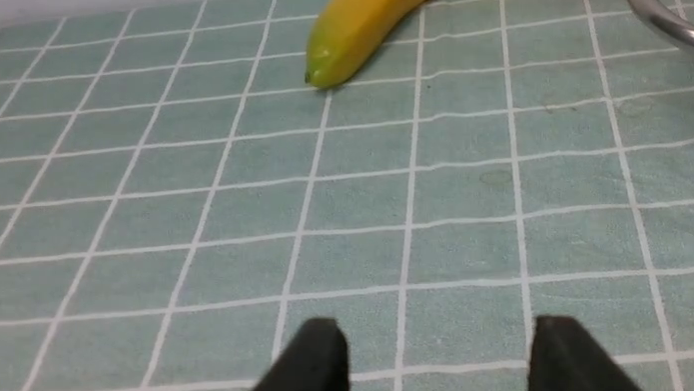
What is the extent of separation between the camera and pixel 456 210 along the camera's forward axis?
0.376 m

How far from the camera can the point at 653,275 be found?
328mm

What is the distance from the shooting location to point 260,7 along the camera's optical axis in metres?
0.558

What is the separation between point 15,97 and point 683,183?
365 mm

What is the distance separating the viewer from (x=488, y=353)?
1.035 feet

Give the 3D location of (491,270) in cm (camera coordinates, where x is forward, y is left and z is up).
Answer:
(34.5, -5.6, -2.9)

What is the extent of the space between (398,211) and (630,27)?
0.575ft

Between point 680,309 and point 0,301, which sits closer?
point 680,309

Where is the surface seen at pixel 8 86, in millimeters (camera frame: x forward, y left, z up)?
(536, 194, 63)

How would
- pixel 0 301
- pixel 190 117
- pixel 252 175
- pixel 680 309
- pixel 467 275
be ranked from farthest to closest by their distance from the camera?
pixel 190 117 > pixel 252 175 > pixel 0 301 > pixel 467 275 > pixel 680 309

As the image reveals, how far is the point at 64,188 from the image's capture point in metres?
0.444

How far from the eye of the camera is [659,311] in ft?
1.031

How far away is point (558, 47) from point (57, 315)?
270mm

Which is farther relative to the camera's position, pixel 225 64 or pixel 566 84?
pixel 225 64

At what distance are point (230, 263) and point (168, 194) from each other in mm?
64

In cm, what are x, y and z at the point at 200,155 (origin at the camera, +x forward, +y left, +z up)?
(44.4, 7.1, 2.0)

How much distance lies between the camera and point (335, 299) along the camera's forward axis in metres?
0.349

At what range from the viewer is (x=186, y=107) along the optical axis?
1.580 feet

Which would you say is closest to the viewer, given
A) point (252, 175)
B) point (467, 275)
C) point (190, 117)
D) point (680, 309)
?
point (680, 309)

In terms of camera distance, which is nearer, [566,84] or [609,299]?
[609,299]

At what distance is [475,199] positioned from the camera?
14.93 inches

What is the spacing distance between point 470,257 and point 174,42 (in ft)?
0.874

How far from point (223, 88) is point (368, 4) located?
0.296 feet
